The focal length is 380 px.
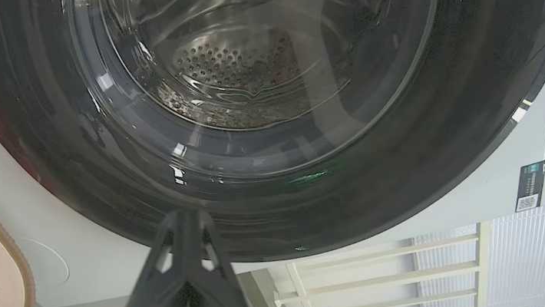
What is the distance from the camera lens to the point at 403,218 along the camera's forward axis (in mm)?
399

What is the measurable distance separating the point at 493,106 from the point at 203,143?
27.1cm

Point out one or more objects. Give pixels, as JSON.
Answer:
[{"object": "door", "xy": [14, 119]}]

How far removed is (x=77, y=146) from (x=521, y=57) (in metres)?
0.402

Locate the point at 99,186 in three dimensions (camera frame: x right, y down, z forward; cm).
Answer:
(-18.7, 3.5, 37.9)

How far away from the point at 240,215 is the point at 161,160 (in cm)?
11.0

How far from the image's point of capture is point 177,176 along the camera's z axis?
0.412 metres

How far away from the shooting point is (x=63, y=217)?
432mm

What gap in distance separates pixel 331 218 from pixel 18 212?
1.281 feet

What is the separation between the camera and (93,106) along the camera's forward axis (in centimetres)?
36.5

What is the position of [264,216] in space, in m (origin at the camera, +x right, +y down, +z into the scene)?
(-0.010, 0.072, 0.432)

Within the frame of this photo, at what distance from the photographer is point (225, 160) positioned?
1.396 feet

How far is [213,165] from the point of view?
0.423 m

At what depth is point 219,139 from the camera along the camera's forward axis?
0.424m

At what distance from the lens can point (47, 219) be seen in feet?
1.425
